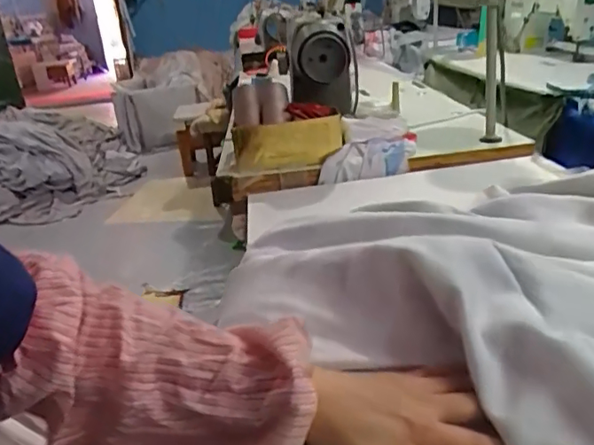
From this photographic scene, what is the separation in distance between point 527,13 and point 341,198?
1.352 meters

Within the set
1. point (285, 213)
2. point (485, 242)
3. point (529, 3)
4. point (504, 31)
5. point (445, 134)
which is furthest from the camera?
point (504, 31)

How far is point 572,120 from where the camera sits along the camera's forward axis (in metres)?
1.171

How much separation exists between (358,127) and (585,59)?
1137 millimetres

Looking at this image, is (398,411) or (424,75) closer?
(398,411)

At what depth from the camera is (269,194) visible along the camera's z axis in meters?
0.868

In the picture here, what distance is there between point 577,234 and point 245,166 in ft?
1.794

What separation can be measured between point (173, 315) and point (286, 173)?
52.4 centimetres

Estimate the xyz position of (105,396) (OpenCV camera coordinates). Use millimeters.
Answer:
(-130, 118, 368)

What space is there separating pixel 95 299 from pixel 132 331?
36 mm

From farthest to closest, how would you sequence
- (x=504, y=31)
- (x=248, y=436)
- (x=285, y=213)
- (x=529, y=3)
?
1. (x=504, y=31)
2. (x=529, y=3)
3. (x=285, y=213)
4. (x=248, y=436)

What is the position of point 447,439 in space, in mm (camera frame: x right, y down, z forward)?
(96, 138, 345)

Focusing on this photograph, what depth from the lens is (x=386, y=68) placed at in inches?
72.04

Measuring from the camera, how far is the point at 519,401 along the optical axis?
1.137ft

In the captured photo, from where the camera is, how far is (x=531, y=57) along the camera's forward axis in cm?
202.4

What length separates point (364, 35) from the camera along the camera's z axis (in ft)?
8.243

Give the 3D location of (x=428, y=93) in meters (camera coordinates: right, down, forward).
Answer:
(0.350, -0.343, 1.442)

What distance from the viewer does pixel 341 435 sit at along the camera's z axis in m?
0.342

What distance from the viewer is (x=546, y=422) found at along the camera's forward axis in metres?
0.332

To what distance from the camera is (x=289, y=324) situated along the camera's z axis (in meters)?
0.379

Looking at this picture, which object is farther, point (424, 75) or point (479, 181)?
point (424, 75)

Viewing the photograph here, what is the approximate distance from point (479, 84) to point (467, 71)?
0.785ft

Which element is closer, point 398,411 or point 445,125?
point 398,411
